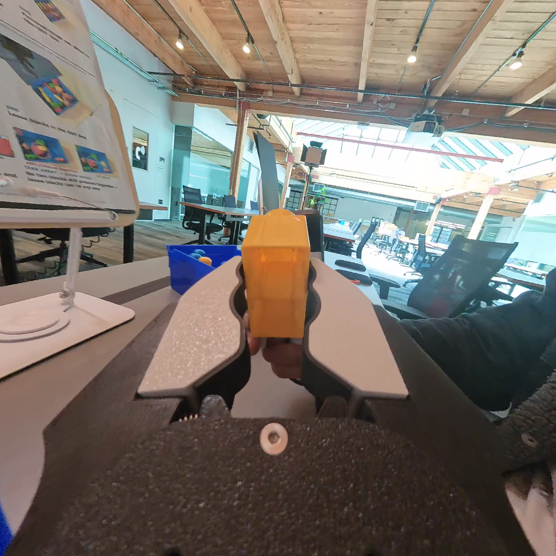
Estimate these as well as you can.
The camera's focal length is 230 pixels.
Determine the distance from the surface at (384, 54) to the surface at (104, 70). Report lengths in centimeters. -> 467.9
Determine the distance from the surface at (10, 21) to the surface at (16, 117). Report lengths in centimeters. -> 11.6
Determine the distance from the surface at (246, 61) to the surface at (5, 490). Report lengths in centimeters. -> 596.7
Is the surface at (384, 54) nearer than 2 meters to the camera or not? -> no
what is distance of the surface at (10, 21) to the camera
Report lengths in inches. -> 11.0
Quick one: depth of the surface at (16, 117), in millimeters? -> 278
